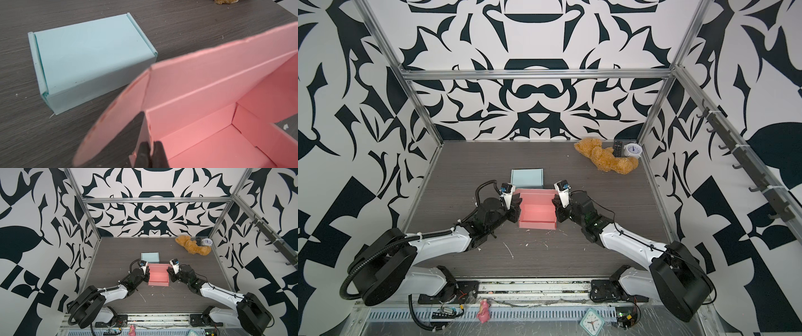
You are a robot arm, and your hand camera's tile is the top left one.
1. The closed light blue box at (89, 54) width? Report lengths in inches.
approximately 6.1 in
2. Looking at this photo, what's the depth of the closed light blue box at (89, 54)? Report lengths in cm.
approximately 21.7 cm
